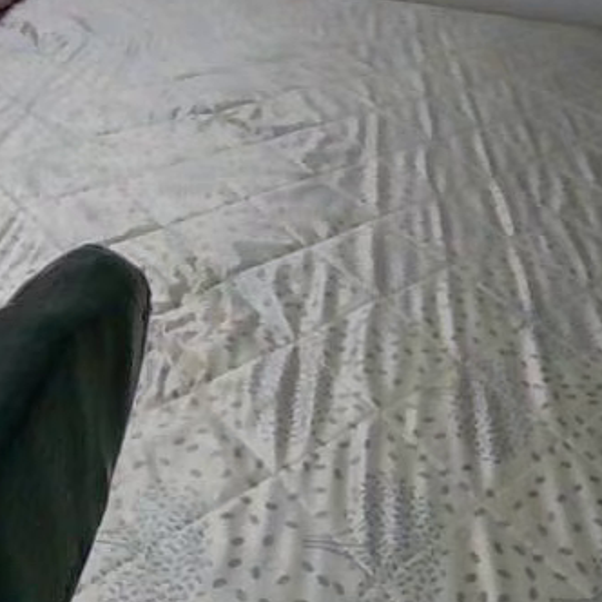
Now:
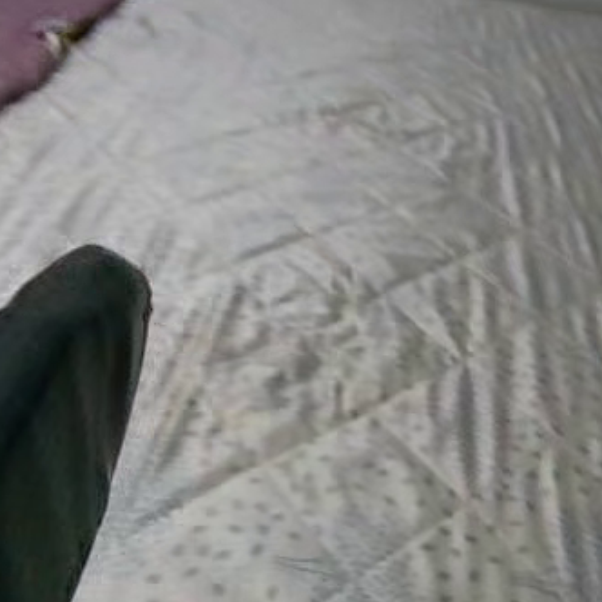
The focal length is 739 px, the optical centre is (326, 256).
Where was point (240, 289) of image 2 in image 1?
hidden
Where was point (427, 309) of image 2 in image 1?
[265, 291]
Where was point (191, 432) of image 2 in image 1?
hidden
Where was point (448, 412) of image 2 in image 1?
[272, 389]
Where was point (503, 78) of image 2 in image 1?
[384, 74]
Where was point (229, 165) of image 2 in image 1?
[90, 163]
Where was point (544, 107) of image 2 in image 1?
[421, 101]
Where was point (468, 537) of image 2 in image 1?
[271, 505]
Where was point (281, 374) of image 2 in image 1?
hidden
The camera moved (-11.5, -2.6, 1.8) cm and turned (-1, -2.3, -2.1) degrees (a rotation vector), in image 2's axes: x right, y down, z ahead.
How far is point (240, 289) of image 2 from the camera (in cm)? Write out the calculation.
Match in image 1: hidden, so can't triangulate
Estimated depth ≈ 63.7 cm
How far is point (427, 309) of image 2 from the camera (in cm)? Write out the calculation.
Match in image 1: (265, 291)
Lens distortion: small
With the camera's turn undone = (265, 291) rotated by (1, 2.3, 2.1) degrees = (294, 276)
Shift in x = 294 - 427 = -133 px
Pixels from centre = 294 - 326 = -32 px
Depth = (focal length * move right - pixels from centre * move ahead) / shift = (739 * (-11.5) - (-32) * 1.8) / (-133) = (-8498.5 - (-57.6)) / (-133) = -8440.9 / (-133) = 63.5 cm
